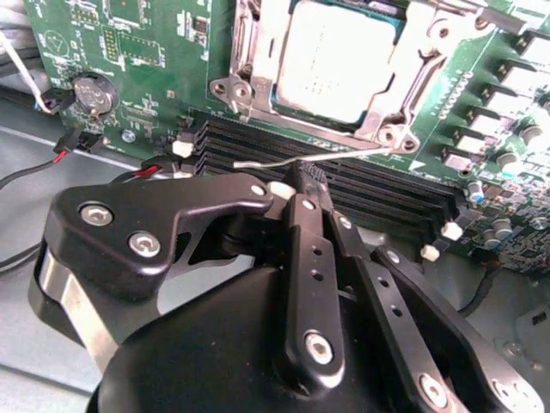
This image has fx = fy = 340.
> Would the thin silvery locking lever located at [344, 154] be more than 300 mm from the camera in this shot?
no
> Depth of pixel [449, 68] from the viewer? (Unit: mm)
133
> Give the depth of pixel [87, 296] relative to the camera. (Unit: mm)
68
